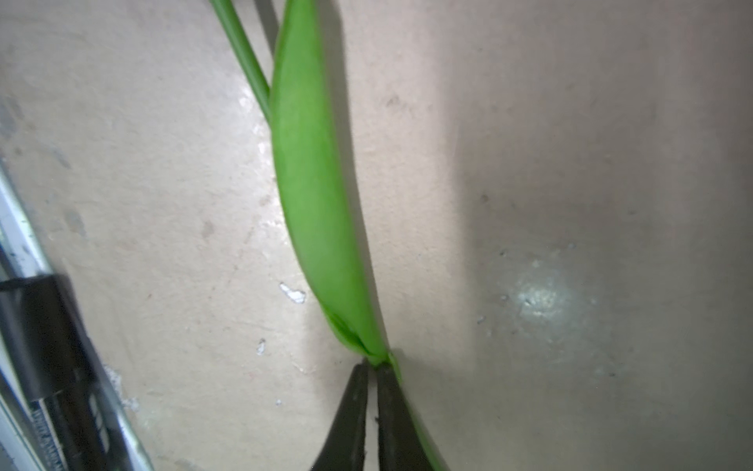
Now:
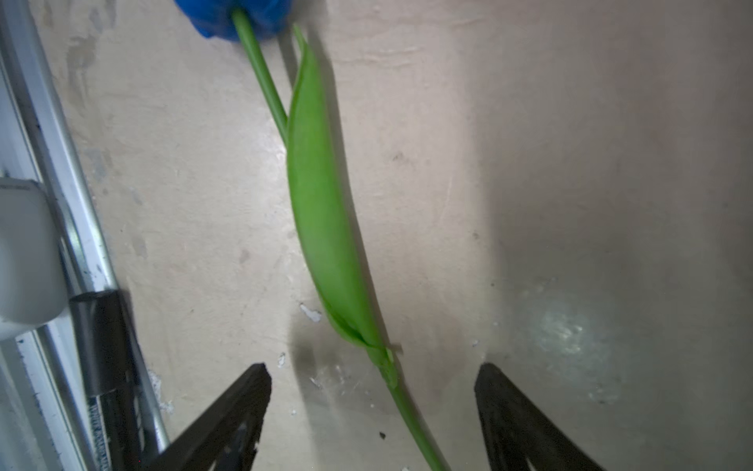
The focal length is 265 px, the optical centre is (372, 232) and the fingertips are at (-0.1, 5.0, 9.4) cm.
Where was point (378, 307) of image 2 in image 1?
[375, 292]
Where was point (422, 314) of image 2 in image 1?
[422, 289]
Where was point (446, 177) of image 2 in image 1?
[451, 126]
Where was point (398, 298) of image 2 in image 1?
[394, 273]
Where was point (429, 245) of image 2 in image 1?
[430, 210]
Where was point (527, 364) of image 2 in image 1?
[536, 339]
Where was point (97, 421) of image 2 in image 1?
[44, 427]
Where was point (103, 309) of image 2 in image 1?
[34, 299]
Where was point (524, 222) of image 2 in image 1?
[543, 178]
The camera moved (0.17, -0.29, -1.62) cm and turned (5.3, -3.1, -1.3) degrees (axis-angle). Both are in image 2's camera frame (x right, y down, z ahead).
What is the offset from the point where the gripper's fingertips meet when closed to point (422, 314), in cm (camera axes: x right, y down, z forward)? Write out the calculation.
In image 1: (422, 289)
Lens distortion: small
Corrected for the turn = (422, 289) rotated by (-5.3, 3.1, 1.3) degrees = (437, 317)
Parallax in x = 437 - 422 = 15 px
Pixels from centre = 437 - 372 = 65 px
Depth = (focal length * move right - pixels from centre * move ahead) / parallax = (265 * 0.17 - 65 * (-1.62)) / 15 = (45.05 - (-105.3)) / 15 = 150.35 / 15 = 10.0 cm
Right of the camera ~ 1.9 cm
Down from the camera ~ 2.9 cm
From the fingertips = (right, down, depth) - fingertips = (1.9, 2.9, 10.0) - (-0.1, 5.0, 9.4) = (2.0, -2.1, 0.6) cm
If I closed now, would that point be between the fingertips? maybe
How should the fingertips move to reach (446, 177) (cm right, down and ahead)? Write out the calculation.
In image 1: (451, 126)
Lens distortion: small, but non-square pixels can throw off triangulation
Estimated depth ~ 9.7 cm
Right of the camera = (x - centre x) * depth / focal length = (446 - 372) * 9.7 / 265 = 2.7 cm
Down from the camera = (y - centre y) * depth / focal length = (177 - 232) * 9.7 / 265 = -2.0 cm
From the fingertips = (right, down, depth) - fingertips = (2.7, -2.0, 9.7) - (-0.1, 5.0, 9.4) = (2.8, -7.0, 0.3) cm
If I closed now, would that point be between the fingertips? no
